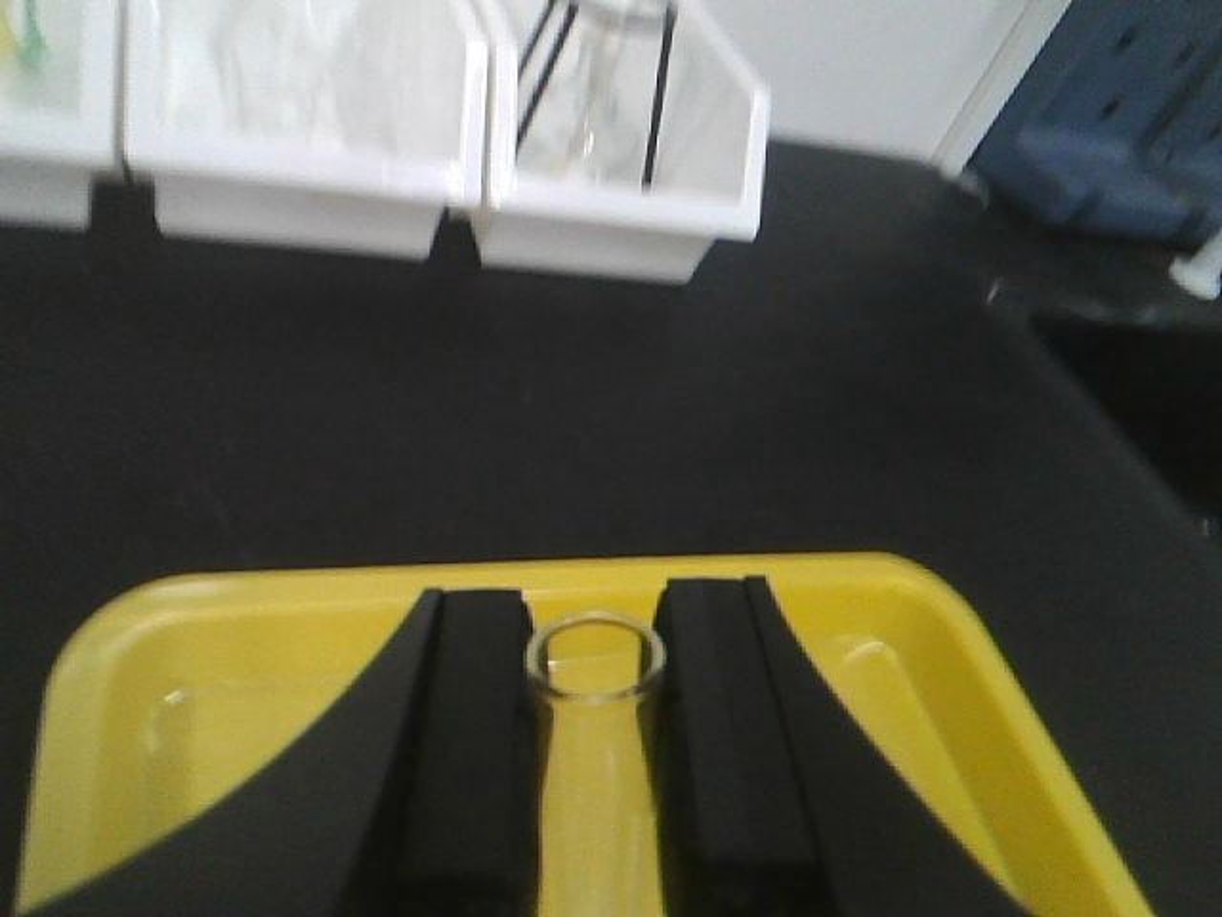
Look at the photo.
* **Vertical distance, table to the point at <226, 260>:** 0 cm
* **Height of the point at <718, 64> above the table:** 11 cm
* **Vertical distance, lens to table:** 30 cm
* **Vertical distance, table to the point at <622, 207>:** 6 cm
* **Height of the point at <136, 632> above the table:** 3 cm
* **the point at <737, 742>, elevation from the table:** 23 cm
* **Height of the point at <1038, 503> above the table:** 0 cm
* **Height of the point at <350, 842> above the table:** 23 cm
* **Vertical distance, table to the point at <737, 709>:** 23 cm
